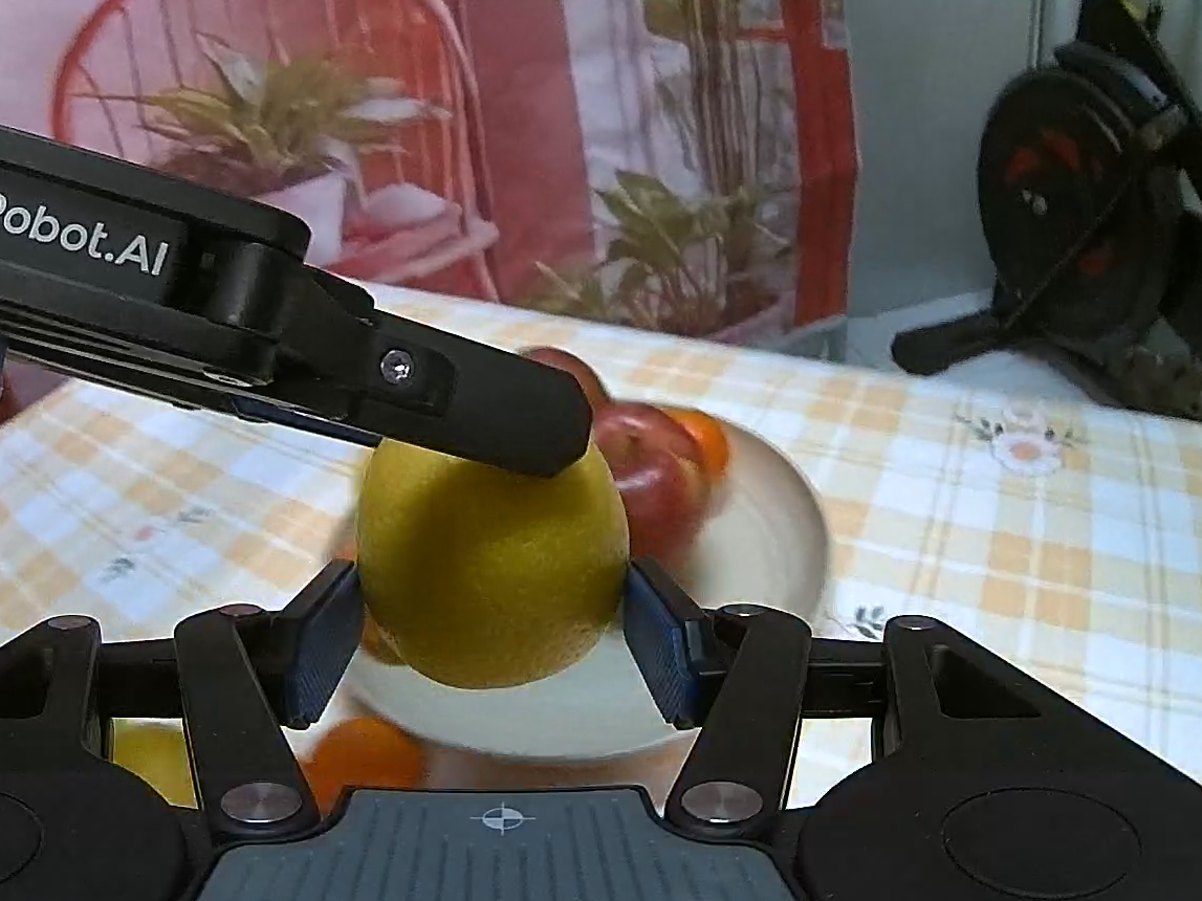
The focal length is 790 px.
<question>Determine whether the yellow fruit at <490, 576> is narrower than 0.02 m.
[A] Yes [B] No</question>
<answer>B</answer>
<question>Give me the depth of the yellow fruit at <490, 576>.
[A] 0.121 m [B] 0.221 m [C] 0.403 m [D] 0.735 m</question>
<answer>A</answer>
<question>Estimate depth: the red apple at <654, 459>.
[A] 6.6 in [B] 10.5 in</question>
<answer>B</answer>
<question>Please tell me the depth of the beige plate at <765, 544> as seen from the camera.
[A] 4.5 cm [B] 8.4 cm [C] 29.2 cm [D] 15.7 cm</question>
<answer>C</answer>
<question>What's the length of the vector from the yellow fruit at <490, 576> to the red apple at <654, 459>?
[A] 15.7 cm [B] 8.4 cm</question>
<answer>A</answer>
